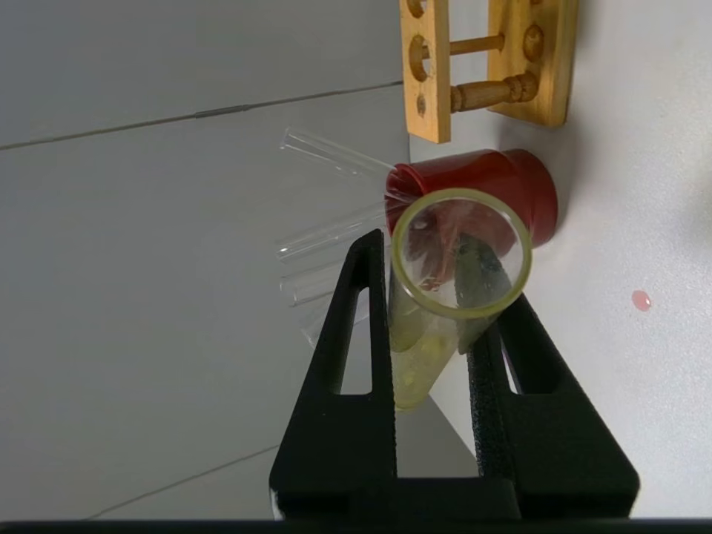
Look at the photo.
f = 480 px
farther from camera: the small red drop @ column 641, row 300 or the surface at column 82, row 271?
The surface at column 82, row 271
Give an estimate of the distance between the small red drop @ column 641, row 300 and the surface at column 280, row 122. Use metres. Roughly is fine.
0.33 metres
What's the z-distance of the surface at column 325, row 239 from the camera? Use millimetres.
507 millimetres
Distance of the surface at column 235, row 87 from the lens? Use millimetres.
411 millimetres
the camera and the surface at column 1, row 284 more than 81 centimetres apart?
No
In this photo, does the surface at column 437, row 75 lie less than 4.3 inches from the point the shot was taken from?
No
